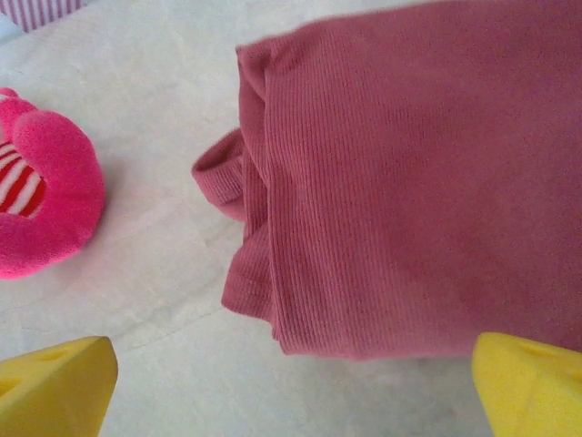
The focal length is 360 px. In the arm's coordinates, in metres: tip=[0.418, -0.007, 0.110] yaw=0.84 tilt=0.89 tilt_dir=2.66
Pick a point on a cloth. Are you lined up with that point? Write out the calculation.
Cloth: at (398, 170)
Going straight down, the gripper lands at: (330, 358)
Error right in the picture ≈ 0.033 m
Error up in the picture ≈ 0.068 m
Picture right, in the arm's axes = (cos(yaw), sin(yaw)) = (cos(0.84), sin(0.84)) = (0.667, 0.745)
Picture up, in the arm's axes = (-sin(yaw), cos(yaw)) = (-0.745, 0.667)
Move = error right · picture right + error up · picture up = 0.033 · (0.667, 0.745) + 0.068 · (-0.745, 0.667) = (-0.029, 0.070) m
New position = tip + move = (0.418, -0.007) + (-0.029, 0.070) = (0.389, 0.063) m
Length of the move = √((-0.029)² + 0.070²) = 0.076 m
Lined up (within 0.02 m)? 0.076 ≥ 0.02, so no
